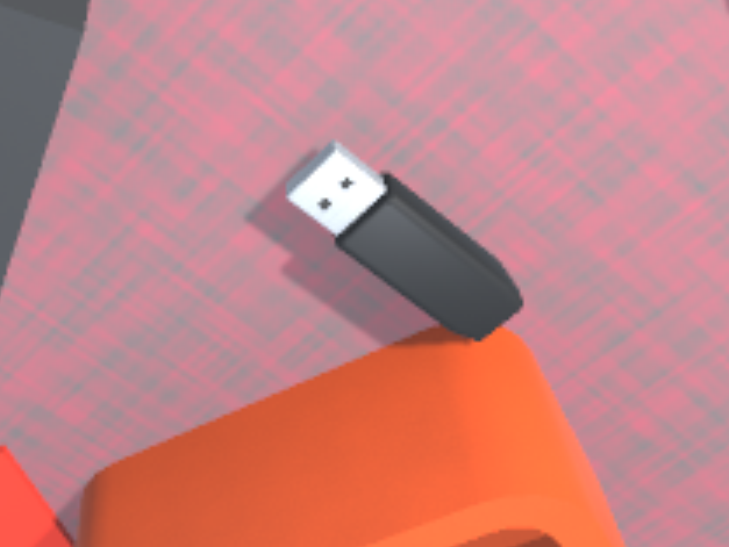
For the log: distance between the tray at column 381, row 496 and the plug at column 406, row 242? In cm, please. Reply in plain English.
The distance separating the tray at column 381, row 496 and the plug at column 406, row 242 is roughly 4.3 cm.
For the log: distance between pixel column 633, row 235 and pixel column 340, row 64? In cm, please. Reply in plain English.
The distance separating pixel column 633, row 235 and pixel column 340, row 64 is roughly 6.5 cm.
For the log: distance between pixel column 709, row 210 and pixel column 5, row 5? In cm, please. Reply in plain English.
The distance separating pixel column 709, row 210 and pixel column 5, row 5 is roughly 13.5 cm.
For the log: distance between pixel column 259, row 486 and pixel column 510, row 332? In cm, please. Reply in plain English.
The distance separating pixel column 259, row 486 and pixel column 510, row 332 is roughly 5.6 cm.
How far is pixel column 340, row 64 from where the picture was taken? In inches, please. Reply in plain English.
Measured from the camera, pixel column 340, row 64 is 7.4 in away.
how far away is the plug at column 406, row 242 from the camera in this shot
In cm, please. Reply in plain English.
The camera is separated from the plug at column 406, row 242 by 19.8 cm.
